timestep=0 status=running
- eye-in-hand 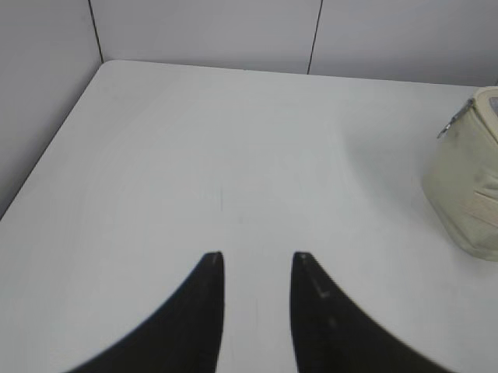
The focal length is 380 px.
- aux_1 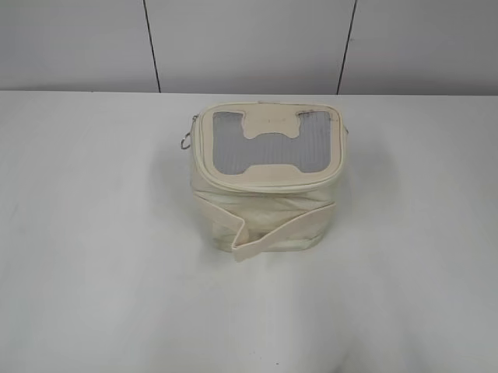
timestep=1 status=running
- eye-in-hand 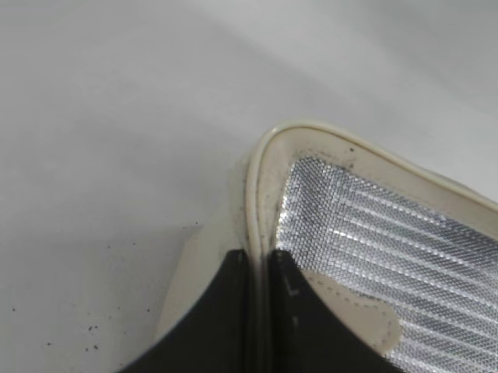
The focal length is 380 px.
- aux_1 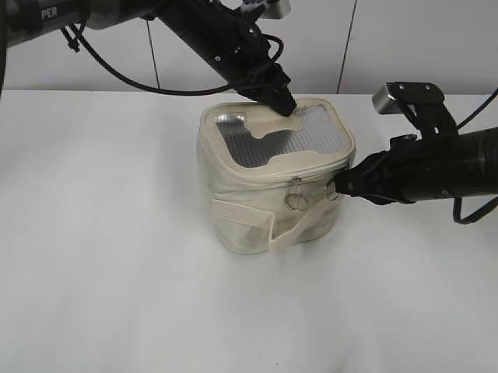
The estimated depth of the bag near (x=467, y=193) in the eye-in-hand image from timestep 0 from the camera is 40.4 centimeters.
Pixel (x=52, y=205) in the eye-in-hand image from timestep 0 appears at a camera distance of 42.0 centimeters.
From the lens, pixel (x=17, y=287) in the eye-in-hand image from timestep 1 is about 18.1 centimeters away.
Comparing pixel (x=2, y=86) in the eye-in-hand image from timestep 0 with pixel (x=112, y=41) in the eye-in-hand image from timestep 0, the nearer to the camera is pixel (x=2, y=86) in the eye-in-hand image from timestep 0.
